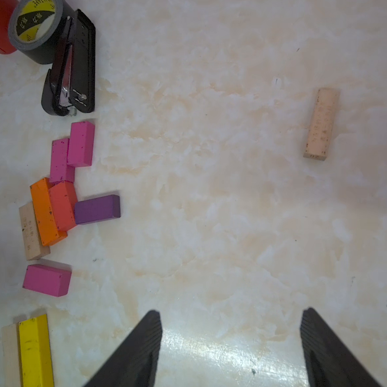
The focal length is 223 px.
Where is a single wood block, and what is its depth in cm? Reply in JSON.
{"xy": [322, 123], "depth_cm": 25.8}
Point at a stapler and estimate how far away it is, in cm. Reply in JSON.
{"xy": [71, 65], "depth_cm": 32.8}
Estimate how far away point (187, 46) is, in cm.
32.8
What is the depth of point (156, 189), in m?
0.302
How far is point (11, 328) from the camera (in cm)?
29.6
